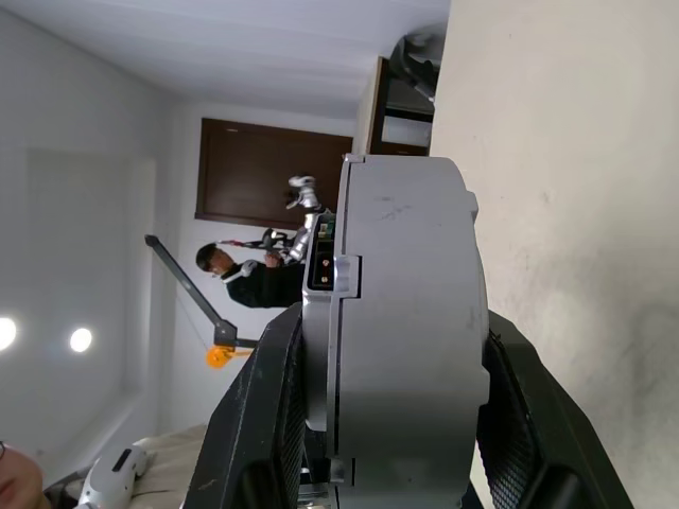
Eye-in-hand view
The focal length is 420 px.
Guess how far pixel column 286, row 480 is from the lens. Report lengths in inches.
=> The depth is 2.4 inches.
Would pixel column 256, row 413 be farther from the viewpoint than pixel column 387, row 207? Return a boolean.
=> False
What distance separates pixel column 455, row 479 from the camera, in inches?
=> 2.8 inches or so.
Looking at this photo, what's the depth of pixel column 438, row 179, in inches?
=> Estimated at 3.6 inches.
